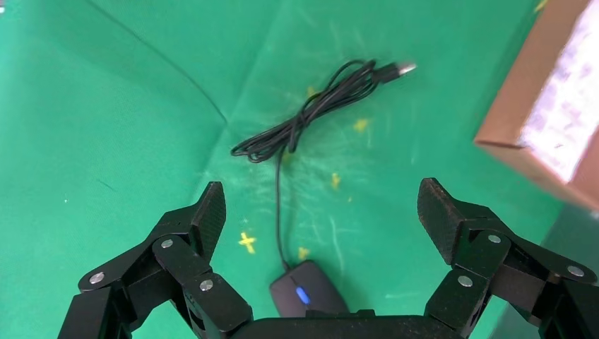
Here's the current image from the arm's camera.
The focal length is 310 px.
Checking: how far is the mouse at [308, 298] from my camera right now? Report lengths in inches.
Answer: 11.3in.
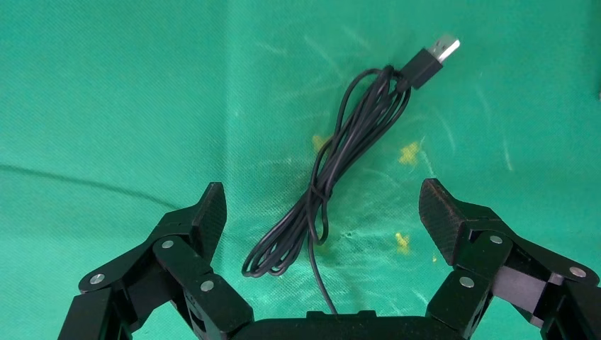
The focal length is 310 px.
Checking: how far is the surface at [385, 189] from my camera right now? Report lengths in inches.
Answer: 7.5in.
